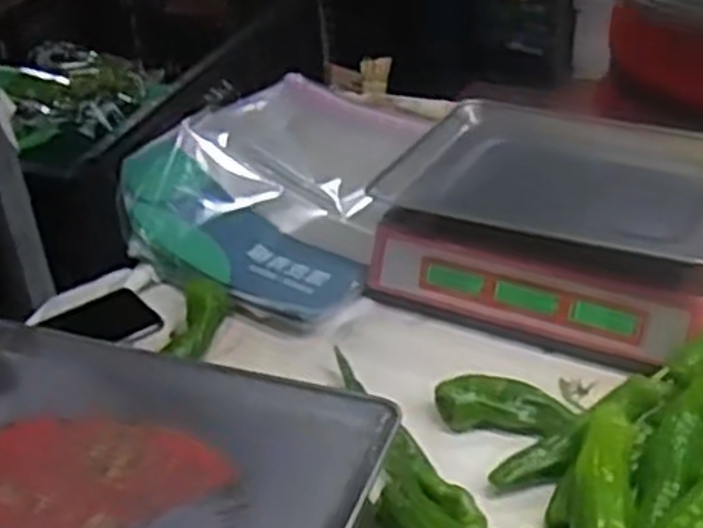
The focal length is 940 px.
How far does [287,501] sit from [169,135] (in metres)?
0.584

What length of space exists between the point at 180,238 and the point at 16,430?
1.268 feet

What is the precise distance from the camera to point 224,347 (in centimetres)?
86.4

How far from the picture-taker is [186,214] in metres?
0.984

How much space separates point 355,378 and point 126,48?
855 millimetres

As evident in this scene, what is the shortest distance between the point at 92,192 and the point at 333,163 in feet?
0.963

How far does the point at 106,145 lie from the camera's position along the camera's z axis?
3.068 feet

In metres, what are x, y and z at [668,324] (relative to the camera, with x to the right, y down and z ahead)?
(0.253, 0.048, 0.746)

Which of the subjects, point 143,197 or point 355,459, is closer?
point 355,459

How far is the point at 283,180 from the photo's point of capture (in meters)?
1.047

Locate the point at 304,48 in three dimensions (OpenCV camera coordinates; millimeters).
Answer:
(-65, -298, 1307)

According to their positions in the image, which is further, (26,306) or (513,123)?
(513,123)

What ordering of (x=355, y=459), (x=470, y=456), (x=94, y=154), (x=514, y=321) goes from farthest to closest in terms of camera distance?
(x=94, y=154), (x=514, y=321), (x=470, y=456), (x=355, y=459)

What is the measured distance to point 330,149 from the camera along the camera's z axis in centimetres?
108.8

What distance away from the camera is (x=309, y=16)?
131.3 cm

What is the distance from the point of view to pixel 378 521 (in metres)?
0.649

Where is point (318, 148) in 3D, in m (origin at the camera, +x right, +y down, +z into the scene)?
(-0.038, -0.134, 1.089)

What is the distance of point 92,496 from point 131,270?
1.275 feet

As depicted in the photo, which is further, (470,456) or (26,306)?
(26,306)

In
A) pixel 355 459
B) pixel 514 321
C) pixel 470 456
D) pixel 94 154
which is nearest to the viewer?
pixel 355 459

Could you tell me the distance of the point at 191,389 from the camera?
0.638 m

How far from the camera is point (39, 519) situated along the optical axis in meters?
0.543

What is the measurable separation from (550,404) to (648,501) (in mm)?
124
